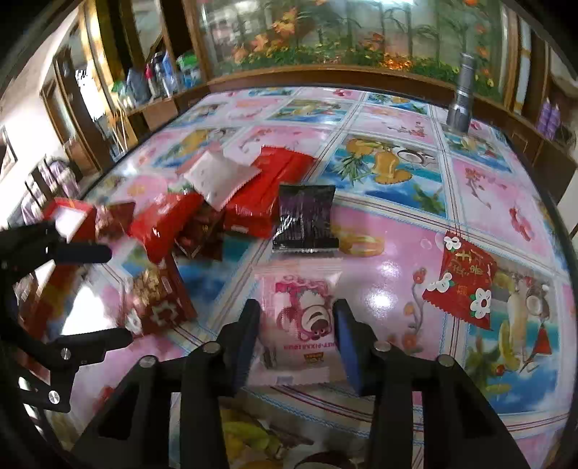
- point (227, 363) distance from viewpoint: 7.0 cm
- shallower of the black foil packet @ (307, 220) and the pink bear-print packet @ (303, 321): the pink bear-print packet
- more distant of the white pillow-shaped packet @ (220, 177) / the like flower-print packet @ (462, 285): the white pillow-shaped packet
